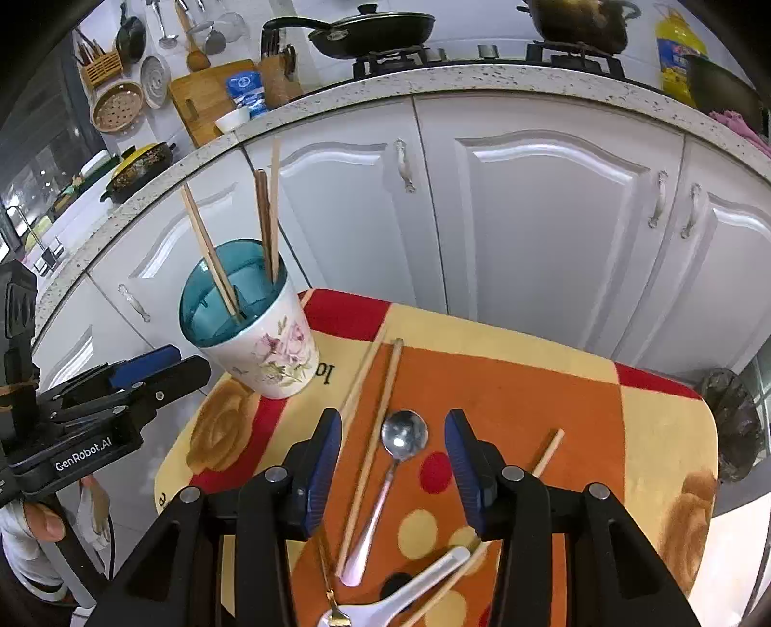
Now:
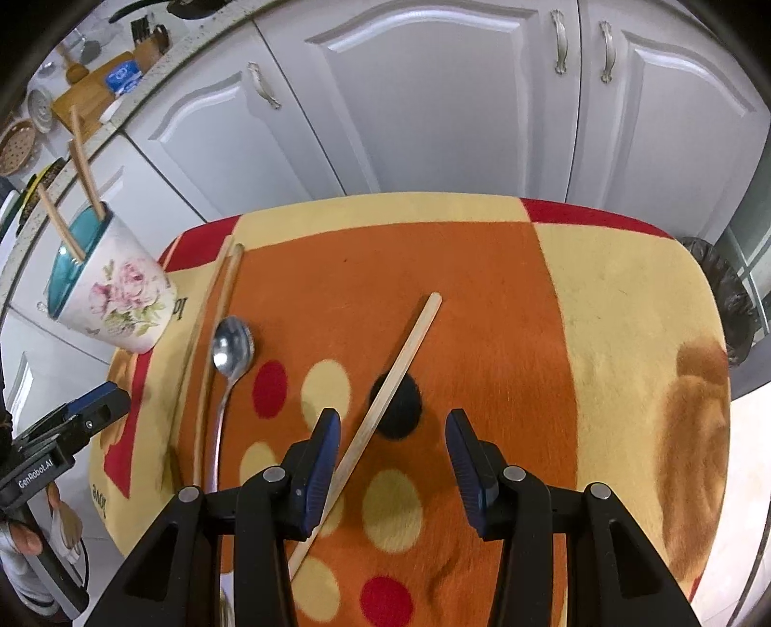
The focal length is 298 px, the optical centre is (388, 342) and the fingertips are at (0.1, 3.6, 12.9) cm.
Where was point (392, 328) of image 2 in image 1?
[529, 448]
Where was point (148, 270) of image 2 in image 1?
[306, 332]
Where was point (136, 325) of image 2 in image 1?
[284, 378]
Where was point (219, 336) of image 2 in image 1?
[396, 423]
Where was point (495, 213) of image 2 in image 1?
[598, 373]
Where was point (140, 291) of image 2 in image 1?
[299, 350]
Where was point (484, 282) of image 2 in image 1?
[587, 426]
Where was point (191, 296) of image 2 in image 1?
[339, 366]
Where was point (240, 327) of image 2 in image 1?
[420, 422]
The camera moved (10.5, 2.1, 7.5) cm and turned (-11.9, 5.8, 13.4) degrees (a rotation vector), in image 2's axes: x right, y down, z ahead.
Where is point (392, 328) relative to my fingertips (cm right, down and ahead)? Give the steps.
In image 1: (529, 448)
Lens distortion: too large to triangulate
Depth ≈ 16.3 cm
Right of the camera = (x - centre x) · depth / focal length = (392 - 388) · 16.3 / 298 = 0.2 cm
Down from the camera = (y - centre y) · depth / focal length = (328 - 342) · 16.3 / 298 = -0.8 cm
From the fingertips = (right, down, depth) - fingertips = (0.2, -0.8, 16.3) - (0.1, 3.6, 12.9) = (0.1, -4.4, 3.4) cm
Between the fingers? no
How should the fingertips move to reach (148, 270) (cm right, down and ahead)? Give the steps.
In image 1: (306, 332)
Lens distortion: too large to triangulate
Depth ≈ 20.4 cm
Right of the camera ≈ -22.5 cm
Down from the camera ≈ -6.7 cm
From the fingertips = (right, down, depth) - fingertips = (-22.5, -6.7, 20.4) - (0.1, 3.6, 12.9) = (-22.6, -10.3, 7.5) cm
Between the fingers? no
